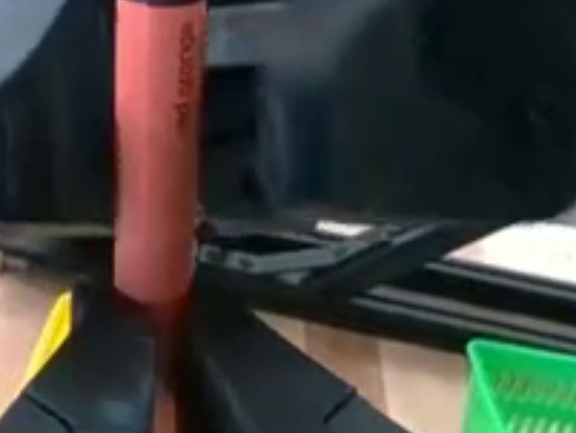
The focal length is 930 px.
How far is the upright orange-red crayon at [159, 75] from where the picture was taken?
8.7 centimetres
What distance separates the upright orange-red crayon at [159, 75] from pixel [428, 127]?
4.2 centimetres
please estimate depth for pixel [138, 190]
9.3 centimetres
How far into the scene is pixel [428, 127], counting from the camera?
11.8 centimetres
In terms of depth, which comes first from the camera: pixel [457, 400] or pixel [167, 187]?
pixel [167, 187]
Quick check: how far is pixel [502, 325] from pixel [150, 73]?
52.4 centimetres
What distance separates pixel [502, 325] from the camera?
58.7 centimetres
